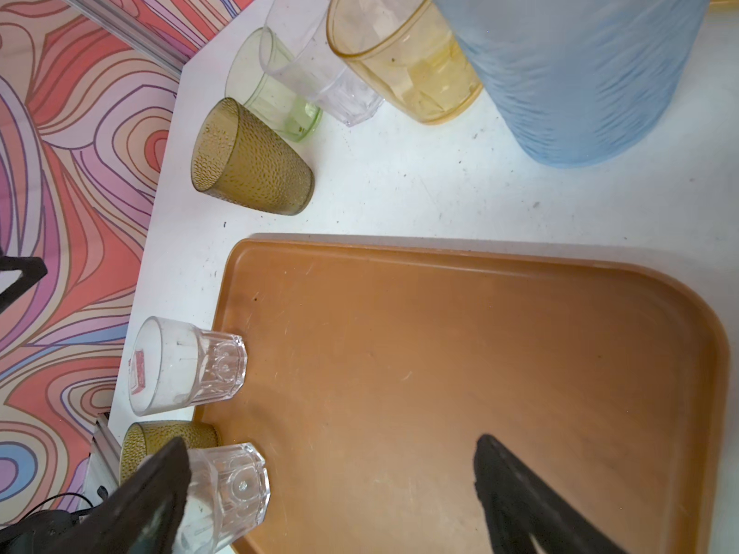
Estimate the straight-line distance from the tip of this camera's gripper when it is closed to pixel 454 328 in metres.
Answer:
0.13

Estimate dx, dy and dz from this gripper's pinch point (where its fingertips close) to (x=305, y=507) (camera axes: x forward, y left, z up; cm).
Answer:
(15.1, 3.8, -12.3)

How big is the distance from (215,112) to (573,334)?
296 millimetres

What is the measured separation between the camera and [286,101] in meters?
0.28

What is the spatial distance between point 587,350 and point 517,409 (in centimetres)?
4.4

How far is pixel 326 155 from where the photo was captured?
1.008 ft

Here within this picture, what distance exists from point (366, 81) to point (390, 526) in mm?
267

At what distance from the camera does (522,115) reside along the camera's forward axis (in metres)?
0.15

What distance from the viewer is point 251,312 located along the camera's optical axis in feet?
1.07

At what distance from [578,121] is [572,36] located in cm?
5.2

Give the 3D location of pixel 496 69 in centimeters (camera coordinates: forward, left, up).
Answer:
(12.4, -4.6, 7.3)

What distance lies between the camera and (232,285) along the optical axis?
0.36m

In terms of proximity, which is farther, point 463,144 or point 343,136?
point 343,136

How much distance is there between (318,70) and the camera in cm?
21.9

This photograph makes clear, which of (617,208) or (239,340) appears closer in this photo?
(617,208)

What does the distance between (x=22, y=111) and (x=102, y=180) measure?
0.15 meters

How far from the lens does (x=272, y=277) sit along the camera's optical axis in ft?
1.04

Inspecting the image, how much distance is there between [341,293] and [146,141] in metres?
0.64

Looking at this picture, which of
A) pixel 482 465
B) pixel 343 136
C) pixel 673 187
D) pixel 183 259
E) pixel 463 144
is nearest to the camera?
pixel 482 465

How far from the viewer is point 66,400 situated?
520 mm

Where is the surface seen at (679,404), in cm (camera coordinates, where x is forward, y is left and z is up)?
(15.1, -12.8, -5.0)

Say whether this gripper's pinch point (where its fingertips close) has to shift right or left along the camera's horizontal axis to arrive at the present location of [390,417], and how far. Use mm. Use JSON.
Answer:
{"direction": "right", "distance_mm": 28}

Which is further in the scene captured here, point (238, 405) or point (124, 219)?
point (124, 219)

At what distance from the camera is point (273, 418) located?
0.28 m

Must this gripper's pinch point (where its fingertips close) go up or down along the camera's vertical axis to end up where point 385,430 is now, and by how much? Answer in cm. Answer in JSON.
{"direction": "down", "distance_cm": 4.9}

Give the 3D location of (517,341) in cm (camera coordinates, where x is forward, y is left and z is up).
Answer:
(18.6, -8.0, -3.4)

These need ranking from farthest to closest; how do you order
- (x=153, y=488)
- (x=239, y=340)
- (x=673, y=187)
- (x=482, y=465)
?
(x=239, y=340), (x=673, y=187), (x=482, y=465), (x=153, y=488)
